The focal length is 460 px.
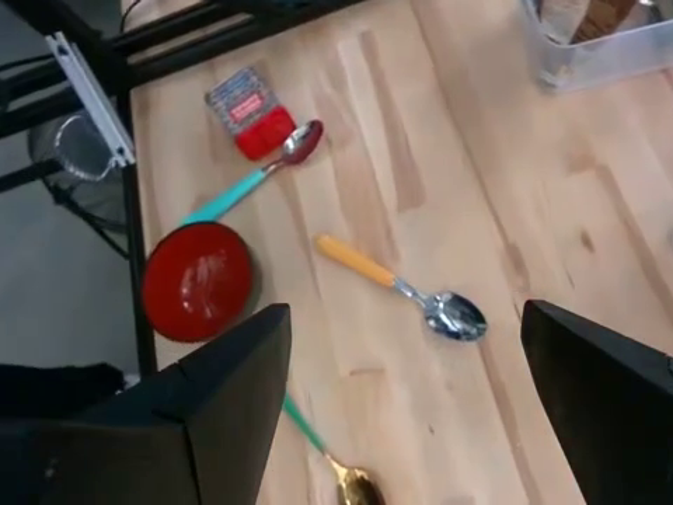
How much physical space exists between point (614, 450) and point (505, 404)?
0.350 m

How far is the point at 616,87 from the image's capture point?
0.441 metres

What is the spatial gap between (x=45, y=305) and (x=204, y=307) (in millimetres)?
1392

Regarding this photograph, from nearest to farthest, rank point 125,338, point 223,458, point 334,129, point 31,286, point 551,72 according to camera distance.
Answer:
point 223,458 < point 551,72 < point 334,129 < point 125,338 < point 31,286

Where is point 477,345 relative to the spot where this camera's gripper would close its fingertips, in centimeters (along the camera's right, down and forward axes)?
(11.0, 6.7, 30.1)

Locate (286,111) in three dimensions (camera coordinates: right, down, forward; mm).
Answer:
(-52, -151, 493)

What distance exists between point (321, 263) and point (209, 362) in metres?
0.396

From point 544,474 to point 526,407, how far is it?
0.179ft

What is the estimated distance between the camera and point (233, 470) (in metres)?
0.075

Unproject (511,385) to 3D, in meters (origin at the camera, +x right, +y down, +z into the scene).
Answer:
(0.154, 0.117, 0.393)

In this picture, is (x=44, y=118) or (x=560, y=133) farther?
(x=44, y=118)

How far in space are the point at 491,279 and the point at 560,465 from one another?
0.167 m

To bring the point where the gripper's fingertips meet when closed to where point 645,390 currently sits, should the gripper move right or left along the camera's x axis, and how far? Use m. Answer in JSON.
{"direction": "right", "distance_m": 0.026}

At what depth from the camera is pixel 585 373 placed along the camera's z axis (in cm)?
7.8

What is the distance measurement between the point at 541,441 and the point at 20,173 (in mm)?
1991

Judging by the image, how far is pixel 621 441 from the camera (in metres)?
0.069

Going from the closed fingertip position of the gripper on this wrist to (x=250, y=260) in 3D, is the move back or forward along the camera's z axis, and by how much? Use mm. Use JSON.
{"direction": "forward", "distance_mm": 311}

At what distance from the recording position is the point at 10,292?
1.625 metres

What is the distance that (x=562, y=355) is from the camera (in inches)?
3.34

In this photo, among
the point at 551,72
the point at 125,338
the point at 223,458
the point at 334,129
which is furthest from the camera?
the point at 125,338

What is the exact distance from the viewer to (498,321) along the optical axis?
410 mm

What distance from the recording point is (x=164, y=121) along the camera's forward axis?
0.580 meters

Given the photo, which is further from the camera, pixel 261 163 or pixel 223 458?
pixel 261 163

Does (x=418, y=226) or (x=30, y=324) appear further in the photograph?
(x=30, y=324)

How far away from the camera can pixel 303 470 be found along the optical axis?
420mm

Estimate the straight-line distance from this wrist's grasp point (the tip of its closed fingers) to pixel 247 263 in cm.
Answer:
33.3

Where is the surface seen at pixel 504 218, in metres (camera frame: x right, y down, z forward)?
(0.164, -0.034, 0.435)
